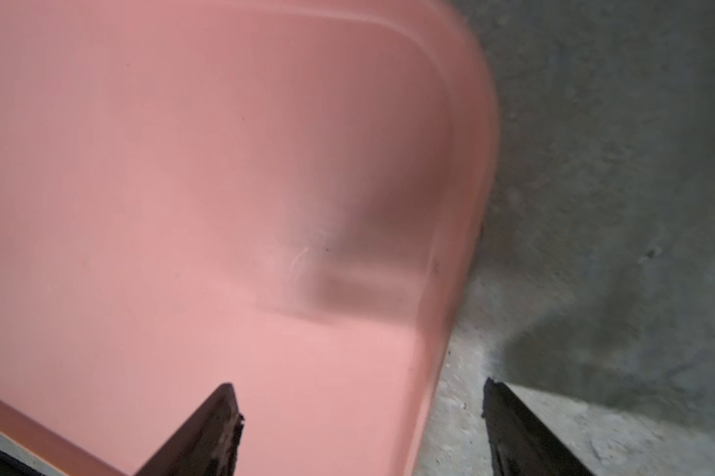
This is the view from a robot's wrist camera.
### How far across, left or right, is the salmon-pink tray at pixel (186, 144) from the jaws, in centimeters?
left: 5.3

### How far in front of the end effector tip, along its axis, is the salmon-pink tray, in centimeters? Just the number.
3.9

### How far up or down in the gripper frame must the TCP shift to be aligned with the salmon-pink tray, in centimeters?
up: 6.0

